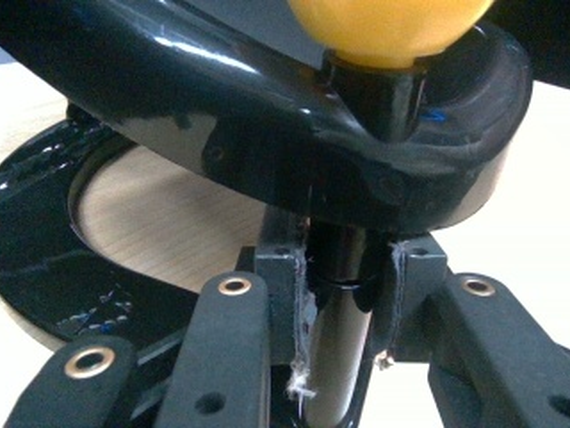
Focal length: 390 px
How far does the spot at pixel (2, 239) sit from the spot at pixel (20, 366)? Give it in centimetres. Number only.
6.9
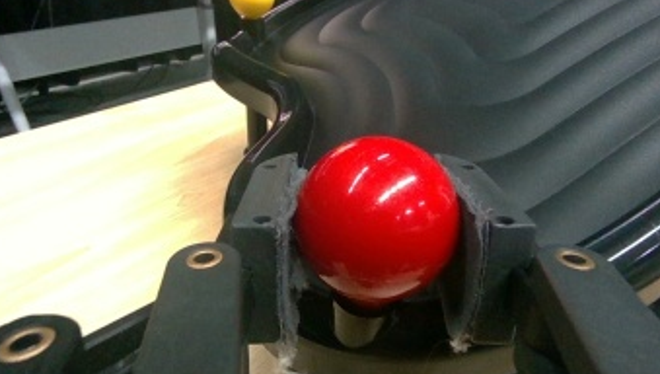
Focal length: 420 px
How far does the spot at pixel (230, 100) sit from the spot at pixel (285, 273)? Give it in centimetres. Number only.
40.9
